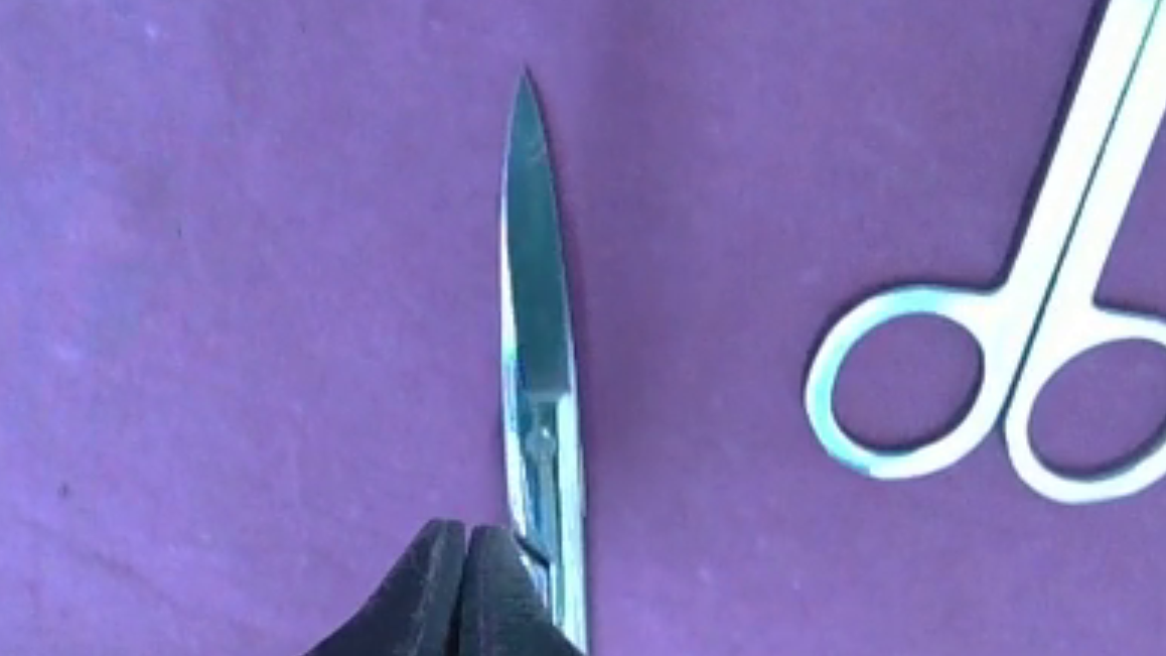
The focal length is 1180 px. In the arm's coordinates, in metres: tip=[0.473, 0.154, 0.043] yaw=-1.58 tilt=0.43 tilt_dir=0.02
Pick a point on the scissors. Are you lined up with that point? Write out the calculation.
Scissors: pixel (536, 303)
Going straight down, the gripper lands at: (473, 481)
Gap right in the picture ≈ 0.008 m
Gap up in the picture ≈ 0.027 m
Picture right, in the arm's axes = (cos(yaw), sin(yaw)) = (cos(-1.58), sin(-1.58)) = (-0.009, -1.000)
Picture up, in the arm's axes = (-sin(yaw), cos(yaw)) = (1.000, -0.009)
Move = gap right × picture right + gap up × picture up = 0.008 × (-0.009, -1.000) + 0.027 × (1.000, -0.009) = (0.027, -0.008) m
Goal = tip + move = (0.473, 0.154) + (0.027, -0.008) = (0.500, 0.146) m
Distance to move = √(0.027² + (-0.008)²) = 0.028 m
Lined up (within 0.02 m)? 0.028 ≥ 0.02, so no
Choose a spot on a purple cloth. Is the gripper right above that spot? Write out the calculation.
Purple cloth: pixel (46, 46)
Going straight down, the gripper lands at: (473, 481)
Gap right in the picture ≈ -0.051 m
Gap up in the picture ≈ 0.060 m
Picture right, in the arm's axes = (cos(yaw), sin(yaw)) = (cos(-1.58), sin(-1.58)) = (-0.009, -1.000)
Picture up, in the arm's axes = (-sin(yaw), cos(yaw)) = (1.000, -0.009)
Move = gap right × picture right + gap up × picture up = -0.051 × (-0.009, -1.000) + 0.060 × (1.000, -0.009) = (0.060, 0.050) m
Goal = tip + move = (0.473, 0.154) + (0.060, 0.050) = (0.533, 0.204) m
Distance to move = √(0.060² + 0.050²) = 0.078 m
Lined up (within 0.02 m)? 0.078 ≥ 0.02, so no
